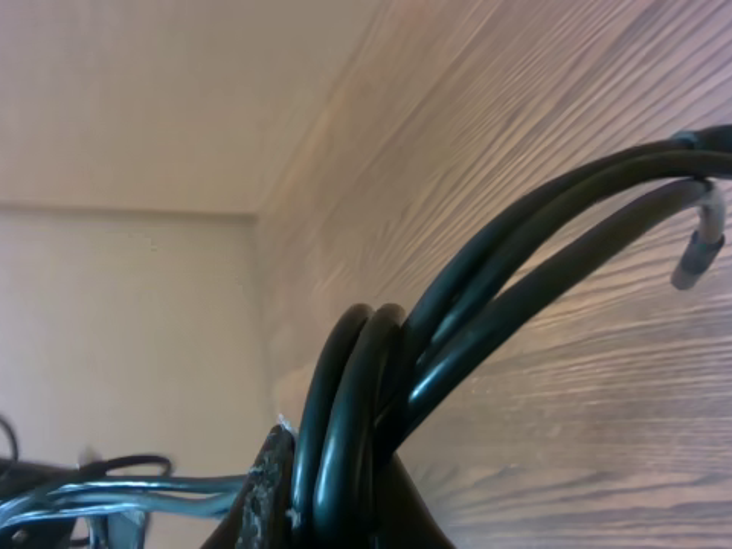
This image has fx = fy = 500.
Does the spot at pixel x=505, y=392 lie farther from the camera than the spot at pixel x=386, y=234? no
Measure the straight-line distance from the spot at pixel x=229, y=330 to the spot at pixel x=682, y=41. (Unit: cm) 97.7 centimeters
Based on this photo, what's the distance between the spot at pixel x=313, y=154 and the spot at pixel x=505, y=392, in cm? 53.4 centimeters
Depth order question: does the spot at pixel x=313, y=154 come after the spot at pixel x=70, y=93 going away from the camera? yes
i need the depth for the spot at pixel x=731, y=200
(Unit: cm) 27.4 centimeters
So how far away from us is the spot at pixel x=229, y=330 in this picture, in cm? 109.8 centimeters
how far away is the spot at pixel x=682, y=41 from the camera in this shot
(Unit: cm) 29.4 centimeters
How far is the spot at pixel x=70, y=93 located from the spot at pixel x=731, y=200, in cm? 75.1 centimeters
